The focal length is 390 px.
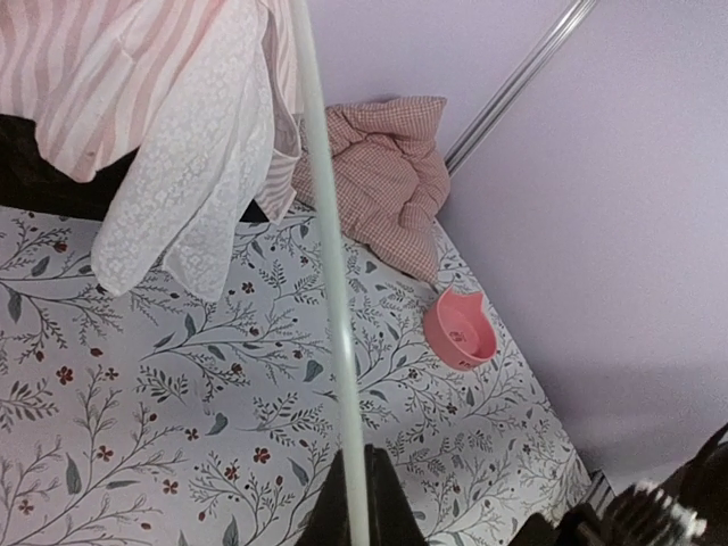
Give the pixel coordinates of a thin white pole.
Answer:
[330, 262]

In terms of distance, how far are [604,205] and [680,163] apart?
0.17m

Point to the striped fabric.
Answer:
[114,80]

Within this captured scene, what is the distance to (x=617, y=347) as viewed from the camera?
58.8 cm

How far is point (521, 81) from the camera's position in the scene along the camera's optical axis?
71.0cm

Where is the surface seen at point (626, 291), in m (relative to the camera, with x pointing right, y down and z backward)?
(0.472, 0.043, -0.579)

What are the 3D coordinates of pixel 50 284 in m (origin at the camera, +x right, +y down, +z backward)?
(-0.311, 0.017, -0.303)

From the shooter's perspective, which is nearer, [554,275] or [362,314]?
[362,314]

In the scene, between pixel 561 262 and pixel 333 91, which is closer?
pixel 333 91

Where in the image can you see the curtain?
[188,193]

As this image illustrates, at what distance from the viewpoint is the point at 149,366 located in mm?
321

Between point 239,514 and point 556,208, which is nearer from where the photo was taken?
point 239,514

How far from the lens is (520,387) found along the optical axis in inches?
24.27

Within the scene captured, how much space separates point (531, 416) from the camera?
579mm

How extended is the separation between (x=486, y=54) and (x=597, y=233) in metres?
0.40

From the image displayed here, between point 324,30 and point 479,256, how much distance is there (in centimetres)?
55.7

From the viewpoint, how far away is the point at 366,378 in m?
0.46

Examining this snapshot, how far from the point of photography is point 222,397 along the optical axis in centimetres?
34.5

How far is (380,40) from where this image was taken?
0.54 m

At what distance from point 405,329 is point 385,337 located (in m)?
0.05
